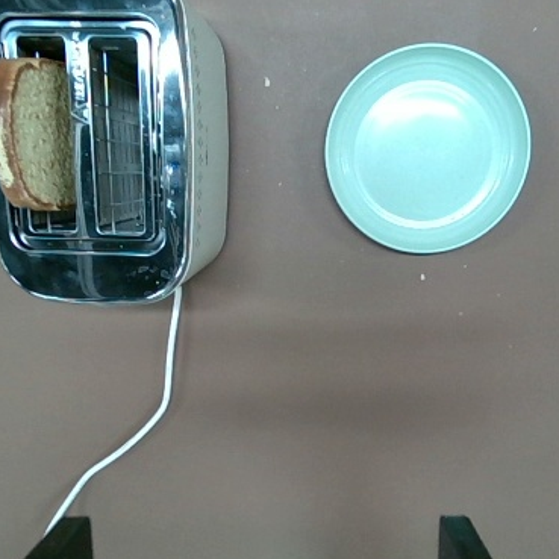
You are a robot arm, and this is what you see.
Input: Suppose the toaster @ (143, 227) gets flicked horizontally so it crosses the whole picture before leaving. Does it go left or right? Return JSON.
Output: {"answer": "right"}
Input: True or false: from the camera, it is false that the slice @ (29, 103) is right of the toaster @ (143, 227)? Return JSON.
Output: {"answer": "true"}
